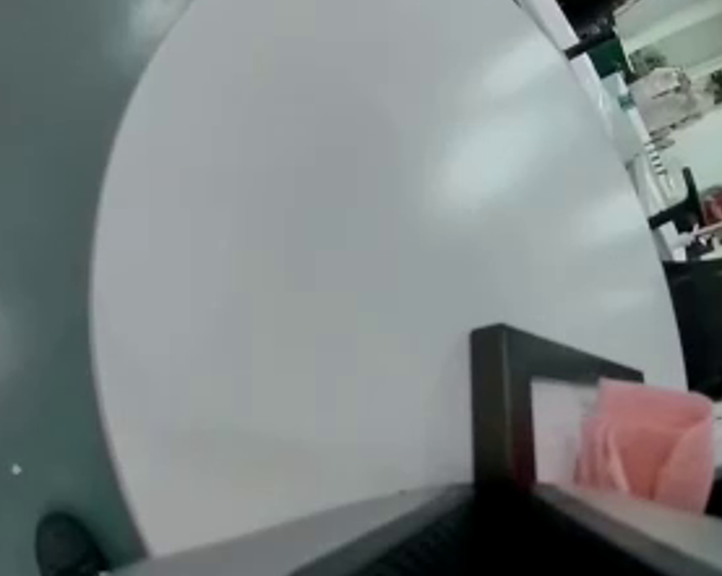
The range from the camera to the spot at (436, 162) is one hundred forty-seven millimetres.
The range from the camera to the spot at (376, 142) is one hundred thirty-one millimetres.
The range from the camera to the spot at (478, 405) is one hundred nineteen millimetres.
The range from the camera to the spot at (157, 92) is ninety millimetres.
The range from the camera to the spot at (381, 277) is one hundred seventeen millimetres.
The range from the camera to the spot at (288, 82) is one hundred fourteen millimetres.
